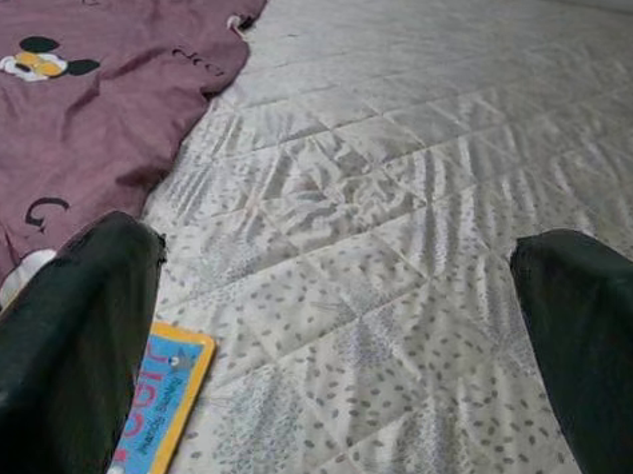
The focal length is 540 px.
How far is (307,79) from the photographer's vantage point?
0.880 meters

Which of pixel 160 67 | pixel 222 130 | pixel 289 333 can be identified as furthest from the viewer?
pixel 160 67

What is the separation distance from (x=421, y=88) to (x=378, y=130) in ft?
0.567

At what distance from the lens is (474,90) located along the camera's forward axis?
3.072ft

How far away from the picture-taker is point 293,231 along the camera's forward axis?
0.614 meters

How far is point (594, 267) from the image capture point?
8.0cm

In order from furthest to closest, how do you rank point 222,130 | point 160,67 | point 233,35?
point 233,35 → point 160,67 → point 222,130

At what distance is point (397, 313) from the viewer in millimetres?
547

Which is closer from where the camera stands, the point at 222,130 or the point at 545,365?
the point at 545,365

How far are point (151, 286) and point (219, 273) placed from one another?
18.28 inches

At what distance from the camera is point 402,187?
70.4cm

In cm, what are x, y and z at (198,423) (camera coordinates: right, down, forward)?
(-9.6, 15.1, 43.7)

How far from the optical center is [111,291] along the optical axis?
72 millimetres

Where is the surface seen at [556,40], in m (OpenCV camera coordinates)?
(0.517, -0.424, 1.164)

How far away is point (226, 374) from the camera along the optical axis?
47.2 centimetres

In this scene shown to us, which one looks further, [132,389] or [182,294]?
[182,294]

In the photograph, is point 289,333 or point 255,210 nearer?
point 289,333

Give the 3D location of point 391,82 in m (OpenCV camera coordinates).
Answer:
(0.128, -0.263, 0.913)

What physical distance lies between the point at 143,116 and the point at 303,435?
45.5cm

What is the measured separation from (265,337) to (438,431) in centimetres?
17.2

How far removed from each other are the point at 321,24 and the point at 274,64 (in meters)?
0.213

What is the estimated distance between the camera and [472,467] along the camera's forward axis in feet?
1.454

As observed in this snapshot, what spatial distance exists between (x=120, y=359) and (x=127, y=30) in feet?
3.005
